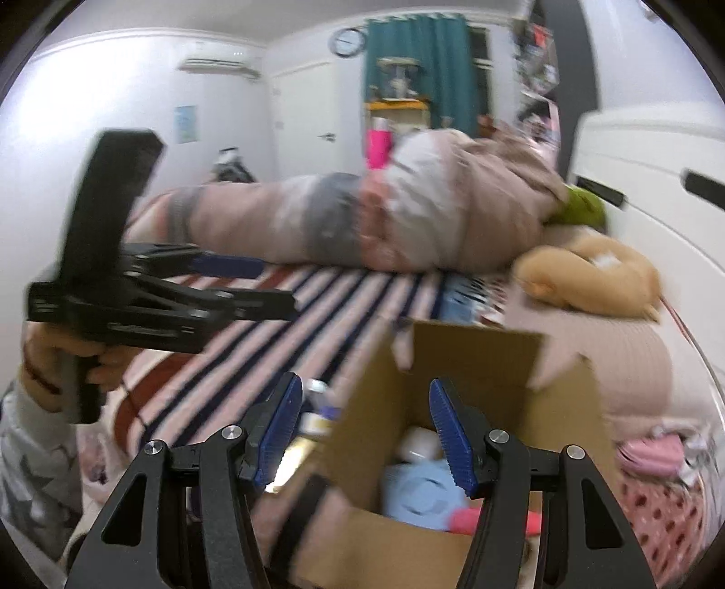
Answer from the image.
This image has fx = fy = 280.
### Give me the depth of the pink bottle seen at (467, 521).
It's about 17.8 centimetres away.

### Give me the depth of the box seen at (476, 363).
It's about 24.2 centimetres away.

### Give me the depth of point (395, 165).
It's about 61.3 centimetres away.

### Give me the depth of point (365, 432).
It's about 20.0 centimetres away.

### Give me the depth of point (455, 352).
It's about 24.4 centimetres away.

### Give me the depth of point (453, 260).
It's about 66.3 centimetres away.

